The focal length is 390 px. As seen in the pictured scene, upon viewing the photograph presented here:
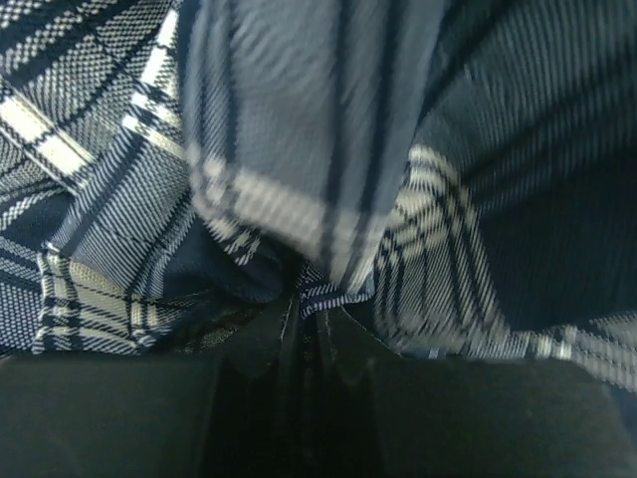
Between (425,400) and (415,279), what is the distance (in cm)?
9.2

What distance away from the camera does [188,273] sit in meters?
0.11

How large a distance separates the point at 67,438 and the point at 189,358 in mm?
11

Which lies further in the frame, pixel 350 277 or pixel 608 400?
pixel 350 277

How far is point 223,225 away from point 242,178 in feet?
0.05

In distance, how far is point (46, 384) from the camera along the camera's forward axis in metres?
0.03

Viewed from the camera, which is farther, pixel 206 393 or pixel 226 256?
pixel 226 256

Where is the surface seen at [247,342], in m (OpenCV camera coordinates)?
(-0.014, 0.022, 0.086)

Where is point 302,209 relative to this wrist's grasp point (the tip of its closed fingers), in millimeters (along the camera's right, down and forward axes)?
(-1, -26, -49)

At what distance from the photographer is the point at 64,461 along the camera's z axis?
29mm

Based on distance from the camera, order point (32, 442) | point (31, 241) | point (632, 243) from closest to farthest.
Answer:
point (32, 442)
point (632, 243)
point (31, 241)

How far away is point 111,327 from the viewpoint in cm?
12.5

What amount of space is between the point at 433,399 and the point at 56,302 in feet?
0.42

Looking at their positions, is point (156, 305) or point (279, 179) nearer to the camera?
point (279, 179)

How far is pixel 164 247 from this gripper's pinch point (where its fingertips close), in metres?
0.06

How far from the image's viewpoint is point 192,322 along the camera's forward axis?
0.12 meters

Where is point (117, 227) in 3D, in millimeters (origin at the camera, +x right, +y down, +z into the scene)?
(-55, -4, 112)

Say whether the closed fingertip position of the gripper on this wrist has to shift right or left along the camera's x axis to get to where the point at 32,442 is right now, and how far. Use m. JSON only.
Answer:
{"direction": "left", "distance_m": 0.020}

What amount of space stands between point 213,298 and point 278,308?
0.02m

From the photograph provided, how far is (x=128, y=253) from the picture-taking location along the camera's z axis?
11.6 centimetres

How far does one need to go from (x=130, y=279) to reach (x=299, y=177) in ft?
0.21

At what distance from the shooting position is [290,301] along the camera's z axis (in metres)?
0.11

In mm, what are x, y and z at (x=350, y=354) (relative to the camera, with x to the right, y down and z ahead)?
(8, 23, 80)

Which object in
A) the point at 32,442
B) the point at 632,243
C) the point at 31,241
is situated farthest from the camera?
the point at 31,241

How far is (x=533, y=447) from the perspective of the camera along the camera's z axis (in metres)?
0.03

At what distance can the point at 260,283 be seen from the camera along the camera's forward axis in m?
0.11
